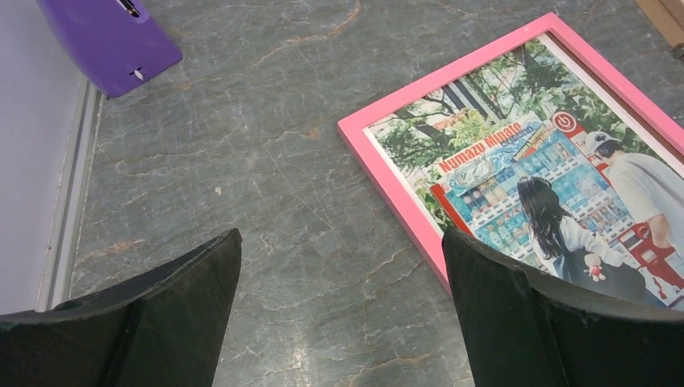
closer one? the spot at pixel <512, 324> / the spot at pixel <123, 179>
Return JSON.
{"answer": "spot at pixel <512, 324>"}
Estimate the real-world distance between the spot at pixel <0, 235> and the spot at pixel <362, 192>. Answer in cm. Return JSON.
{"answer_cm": 37.5}
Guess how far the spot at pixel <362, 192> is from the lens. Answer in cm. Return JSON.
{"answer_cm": 39.1}
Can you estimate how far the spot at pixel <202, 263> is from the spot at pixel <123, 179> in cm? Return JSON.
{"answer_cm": 36.2}
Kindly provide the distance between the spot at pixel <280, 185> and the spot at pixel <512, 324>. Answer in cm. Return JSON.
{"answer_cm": 33.0}
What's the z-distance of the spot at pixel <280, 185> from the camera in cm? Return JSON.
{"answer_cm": 39.5}
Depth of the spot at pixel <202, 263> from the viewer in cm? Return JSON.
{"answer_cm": 10.8}
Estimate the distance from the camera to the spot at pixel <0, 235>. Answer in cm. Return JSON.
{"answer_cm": 35.4}
